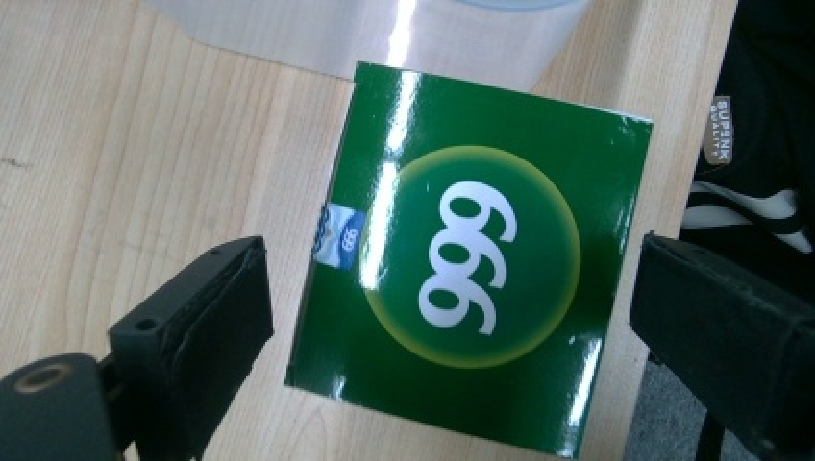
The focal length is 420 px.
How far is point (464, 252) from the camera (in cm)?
10.4
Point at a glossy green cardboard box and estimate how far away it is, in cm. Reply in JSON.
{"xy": [471, 239], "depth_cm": 10.4}
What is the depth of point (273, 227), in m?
0.19
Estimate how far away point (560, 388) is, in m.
0.10
